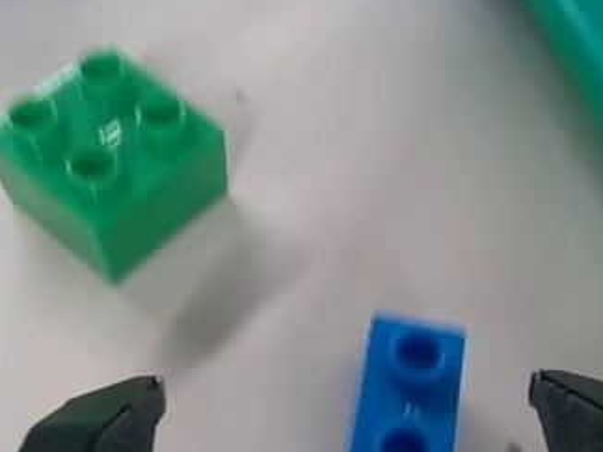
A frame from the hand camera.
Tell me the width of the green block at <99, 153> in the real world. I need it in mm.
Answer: About 37 millimetres
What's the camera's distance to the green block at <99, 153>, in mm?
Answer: About 132 millimetres
